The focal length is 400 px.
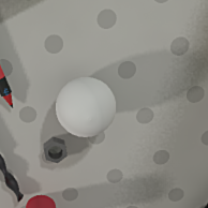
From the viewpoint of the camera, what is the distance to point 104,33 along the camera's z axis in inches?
10.69

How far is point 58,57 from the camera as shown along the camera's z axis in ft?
0.892

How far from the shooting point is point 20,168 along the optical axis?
29.8 cm

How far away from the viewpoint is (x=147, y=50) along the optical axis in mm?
281
